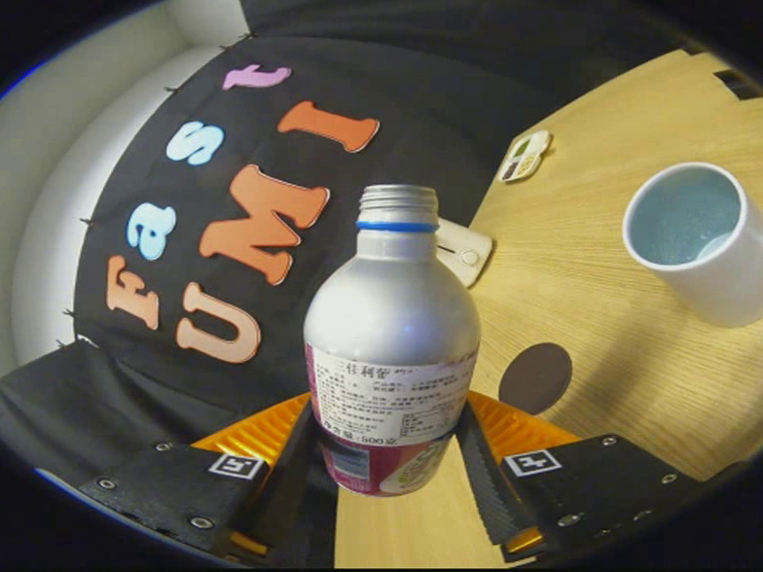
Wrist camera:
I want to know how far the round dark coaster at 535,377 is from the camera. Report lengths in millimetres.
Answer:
~314 millimeters
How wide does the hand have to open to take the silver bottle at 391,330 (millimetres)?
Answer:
~60 millimeters
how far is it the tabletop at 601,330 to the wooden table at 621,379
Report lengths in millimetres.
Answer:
~66 millimeters
